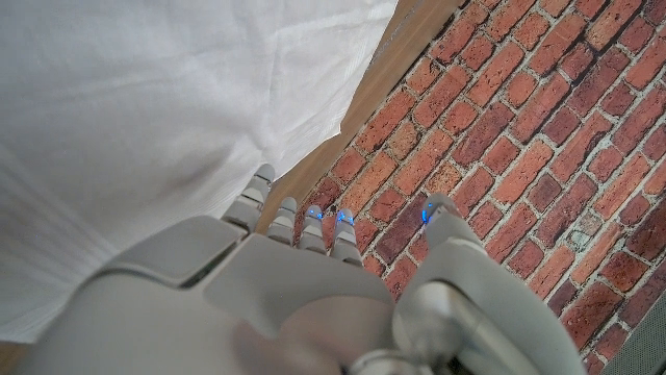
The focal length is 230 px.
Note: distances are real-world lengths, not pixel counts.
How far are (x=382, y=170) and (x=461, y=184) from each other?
20.2 centimetres

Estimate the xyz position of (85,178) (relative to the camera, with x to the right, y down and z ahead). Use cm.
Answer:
(-12.6, -0.8, 11.6)

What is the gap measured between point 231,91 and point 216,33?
0.122 feet

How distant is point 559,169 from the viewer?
58.1cm

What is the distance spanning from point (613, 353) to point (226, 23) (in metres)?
0.935

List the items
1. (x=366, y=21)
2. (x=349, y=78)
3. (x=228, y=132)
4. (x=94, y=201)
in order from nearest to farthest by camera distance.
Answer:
(x=94, y=201)
(x=228, y=132)
(x=366, y=21)
(x=349, y=78)

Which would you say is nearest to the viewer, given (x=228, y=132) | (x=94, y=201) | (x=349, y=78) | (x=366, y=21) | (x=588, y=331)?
(x=94, y=201)

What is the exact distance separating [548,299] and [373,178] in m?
0.516

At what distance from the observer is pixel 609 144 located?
0.580 m

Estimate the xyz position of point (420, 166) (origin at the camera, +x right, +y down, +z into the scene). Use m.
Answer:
(0.215, -0.070, 0.594)

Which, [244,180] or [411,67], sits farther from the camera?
[411,67]

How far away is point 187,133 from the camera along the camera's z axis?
0.149 m

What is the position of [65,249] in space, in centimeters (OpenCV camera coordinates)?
(-15.6, 2.9, 13.3)

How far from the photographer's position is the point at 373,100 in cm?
51.5

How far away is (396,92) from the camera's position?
2.002 ft

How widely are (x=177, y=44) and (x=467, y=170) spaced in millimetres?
628

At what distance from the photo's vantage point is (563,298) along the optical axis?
575 millimetres

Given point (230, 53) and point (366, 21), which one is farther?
point (366, 21)

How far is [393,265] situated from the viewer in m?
0.585

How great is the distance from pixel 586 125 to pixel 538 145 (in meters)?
0.127

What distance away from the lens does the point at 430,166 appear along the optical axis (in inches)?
23.33

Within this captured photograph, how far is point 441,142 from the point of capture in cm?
59.5

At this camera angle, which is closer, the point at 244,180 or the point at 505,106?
the point at 244,180
